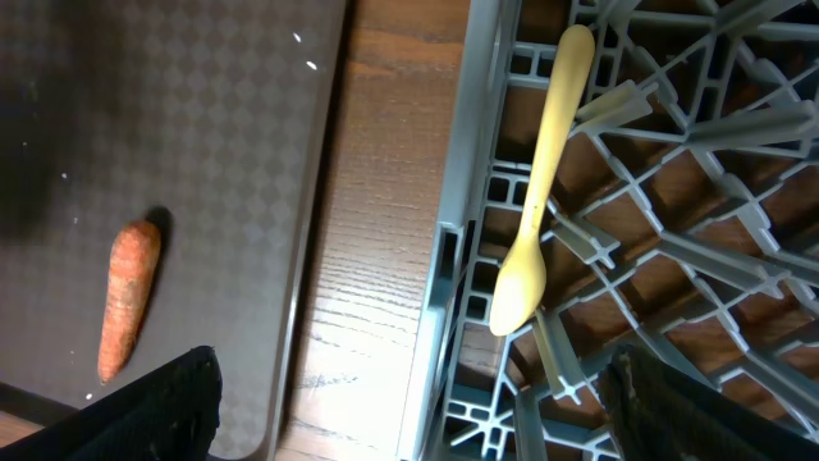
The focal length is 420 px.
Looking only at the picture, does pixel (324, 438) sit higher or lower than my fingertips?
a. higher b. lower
b
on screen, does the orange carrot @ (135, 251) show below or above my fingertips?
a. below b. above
b
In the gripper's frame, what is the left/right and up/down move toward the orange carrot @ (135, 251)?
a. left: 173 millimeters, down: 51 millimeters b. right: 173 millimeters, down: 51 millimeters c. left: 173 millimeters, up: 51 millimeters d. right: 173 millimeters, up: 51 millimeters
a
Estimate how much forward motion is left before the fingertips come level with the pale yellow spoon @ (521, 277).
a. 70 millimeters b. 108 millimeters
b
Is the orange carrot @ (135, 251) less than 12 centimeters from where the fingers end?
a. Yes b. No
b
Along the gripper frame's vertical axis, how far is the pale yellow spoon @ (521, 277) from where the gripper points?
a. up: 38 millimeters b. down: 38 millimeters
b
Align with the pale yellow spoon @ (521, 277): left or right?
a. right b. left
a
